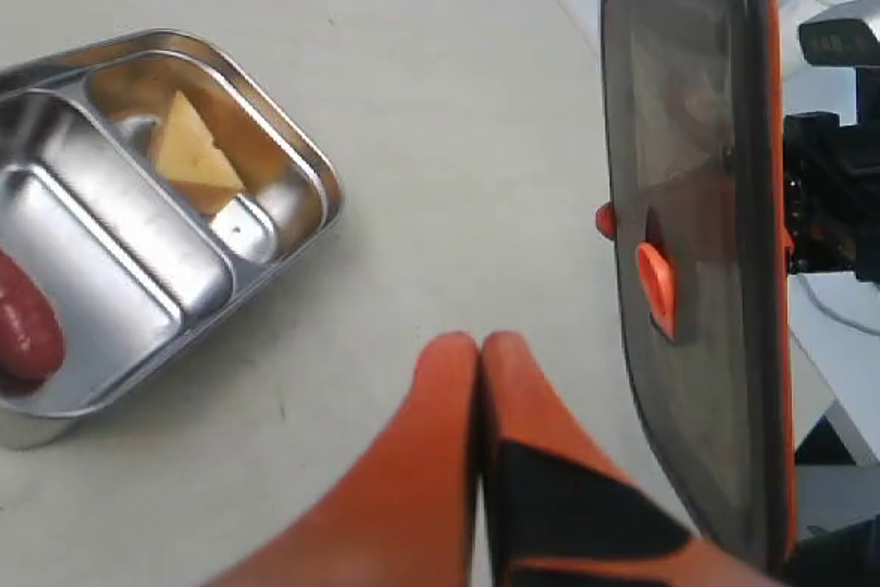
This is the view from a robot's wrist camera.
Would the left-right distance between the sausage and the cheese start shrinking if the sausage rolled toward the left of the picture?
Answer:
No.
From the camera's view, the space between the sausage and the cheese lies on which side of the sausage, left or right?
Answer:
Right.
If the picture loses rows of pixels from its bottom, does the cheese outlast the sausage?
Answer:
Yes.
